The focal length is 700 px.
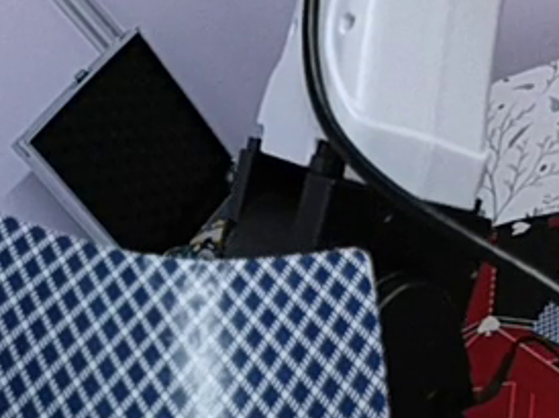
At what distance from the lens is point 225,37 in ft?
2.79

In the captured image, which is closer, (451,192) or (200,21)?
(451,192)

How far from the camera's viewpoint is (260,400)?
87mm

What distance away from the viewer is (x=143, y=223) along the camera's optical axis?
2.452ft

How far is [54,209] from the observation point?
77.2 centimetres

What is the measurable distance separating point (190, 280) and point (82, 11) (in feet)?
2.79

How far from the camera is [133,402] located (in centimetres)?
8.4

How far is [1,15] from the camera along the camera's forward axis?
0.79 metres

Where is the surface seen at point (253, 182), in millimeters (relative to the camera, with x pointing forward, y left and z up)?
(221, 8, 8)

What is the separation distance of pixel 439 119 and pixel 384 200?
1.14 inches

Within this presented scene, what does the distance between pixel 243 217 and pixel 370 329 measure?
0.426ft

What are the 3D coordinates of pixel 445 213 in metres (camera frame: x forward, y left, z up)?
(0.189, -0.046, 0.000)

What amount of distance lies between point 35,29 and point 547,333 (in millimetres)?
696

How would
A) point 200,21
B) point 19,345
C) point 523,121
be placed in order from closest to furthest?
1. point 19,345
2. point 523,121
3. point 200,21

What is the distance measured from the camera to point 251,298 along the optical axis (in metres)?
0.10

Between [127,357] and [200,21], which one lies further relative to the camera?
[200,21]

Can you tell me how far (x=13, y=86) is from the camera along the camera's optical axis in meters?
0.77

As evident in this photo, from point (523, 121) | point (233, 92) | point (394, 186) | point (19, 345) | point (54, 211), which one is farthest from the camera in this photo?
point (233, 92)

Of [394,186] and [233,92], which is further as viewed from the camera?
[233,92]

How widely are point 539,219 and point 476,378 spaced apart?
142 mm

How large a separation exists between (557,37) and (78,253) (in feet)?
2.34

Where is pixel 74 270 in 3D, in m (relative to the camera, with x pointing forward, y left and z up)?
(0.095, 0.029, -0.008)

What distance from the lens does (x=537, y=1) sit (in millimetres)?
683
